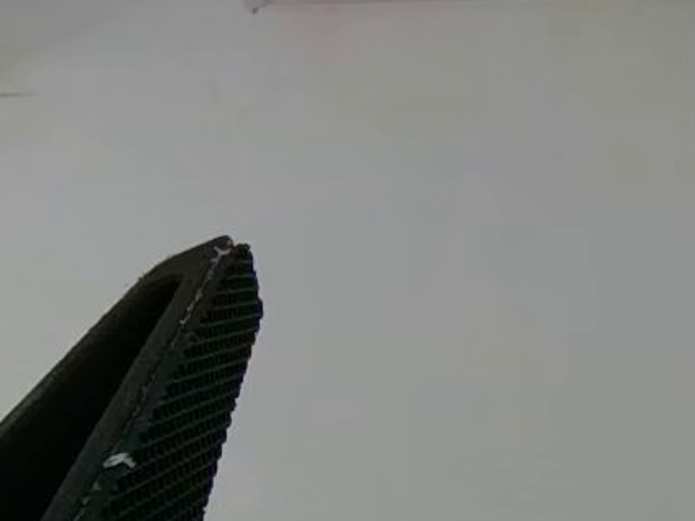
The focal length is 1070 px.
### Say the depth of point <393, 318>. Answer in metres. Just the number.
0.351

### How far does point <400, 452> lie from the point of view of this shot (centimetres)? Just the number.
30.1

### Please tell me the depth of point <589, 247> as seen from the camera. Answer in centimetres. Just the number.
36.6

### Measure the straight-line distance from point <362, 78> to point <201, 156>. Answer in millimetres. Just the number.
85

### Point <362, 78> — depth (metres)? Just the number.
0.494

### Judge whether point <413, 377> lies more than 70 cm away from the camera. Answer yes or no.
No

